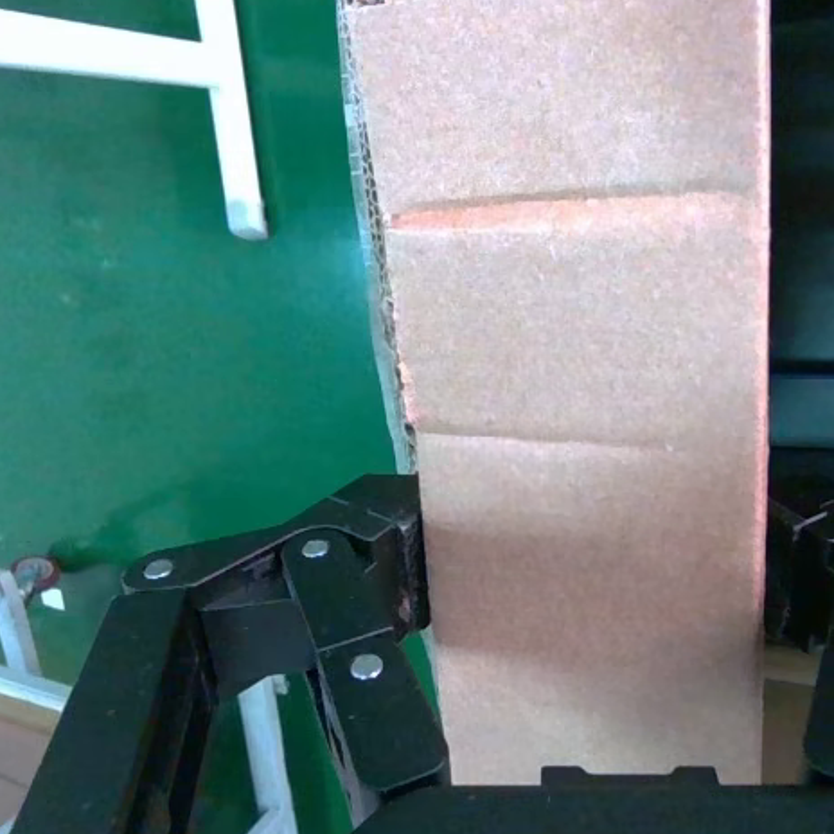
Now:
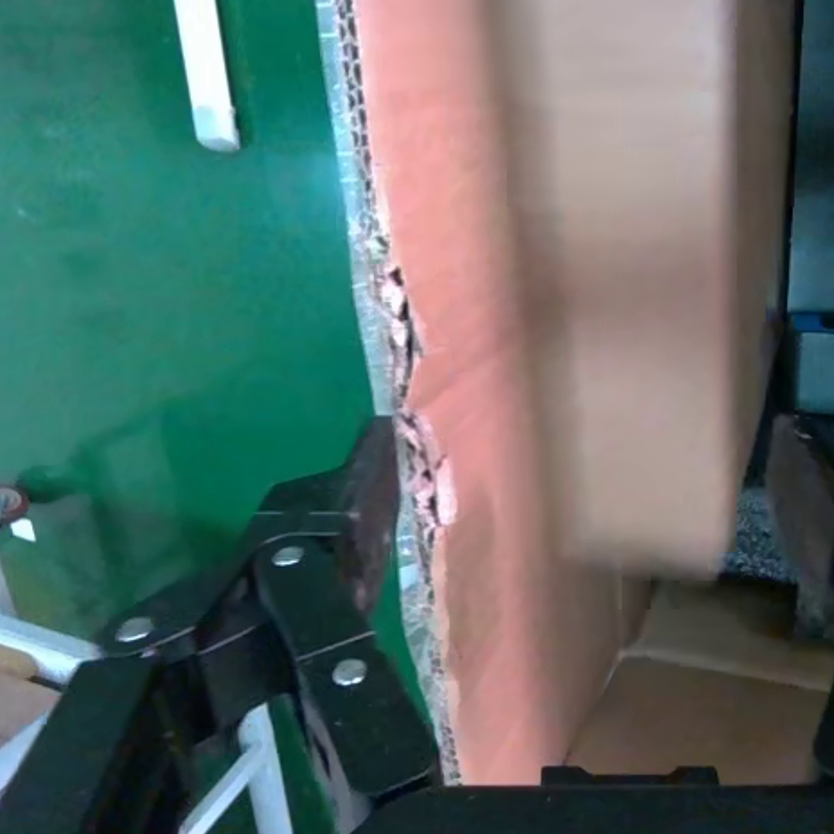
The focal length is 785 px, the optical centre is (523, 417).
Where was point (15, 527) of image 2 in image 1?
[46, 596]
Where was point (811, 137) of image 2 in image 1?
hidden
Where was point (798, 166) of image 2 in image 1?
hidden
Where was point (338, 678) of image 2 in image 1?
on the gripper
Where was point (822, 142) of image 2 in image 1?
hidden
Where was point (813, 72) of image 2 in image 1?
hidden
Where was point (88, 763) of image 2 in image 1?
on the gripper
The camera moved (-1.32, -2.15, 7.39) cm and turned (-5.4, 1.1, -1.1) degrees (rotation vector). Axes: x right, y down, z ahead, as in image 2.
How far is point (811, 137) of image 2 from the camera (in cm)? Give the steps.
Match in image 1: hidden, so can't triangulate
Depth by eye ≈ 35.5 cm
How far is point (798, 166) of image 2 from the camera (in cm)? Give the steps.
Match in image 1: hidden, so can't triangulate
Depth by eye ≈ 36.2 cm
